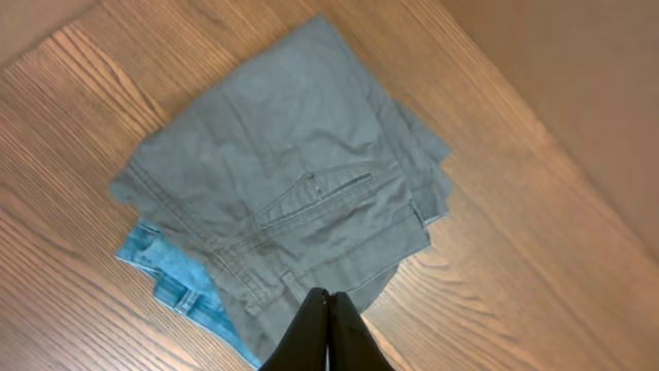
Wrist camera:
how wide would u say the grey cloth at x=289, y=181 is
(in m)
About 0.243 metres.

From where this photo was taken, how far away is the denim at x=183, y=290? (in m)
About 0.328 metres.

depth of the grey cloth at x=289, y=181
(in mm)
About 321 millimetres.

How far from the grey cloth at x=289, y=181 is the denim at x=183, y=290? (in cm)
About 15.0 centimetres.

